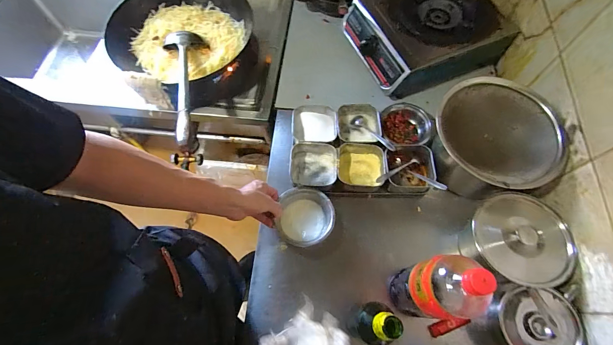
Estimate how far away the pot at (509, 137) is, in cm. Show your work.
Opposite edges: (433, 143), (569, 142)
Physical span ≈ 29.2 cm
Span in the image = √((569 - 433)² + (143 - 142)²) = 136 px
Focal length ≈ 310 px
Depth = focal length × physical span / span in the image = 310 × 29.2 / 136 = 66.6 cm
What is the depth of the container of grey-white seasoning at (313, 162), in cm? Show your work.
Opposite edges: (290, 165), (337, 165)
Physical span ≈ 11.0 cm
Span in the image = 337 - 290 = 47 px
Depth = focal length × physical span / span in the image = 310 × 11.0 / 47 = 72.6 cm
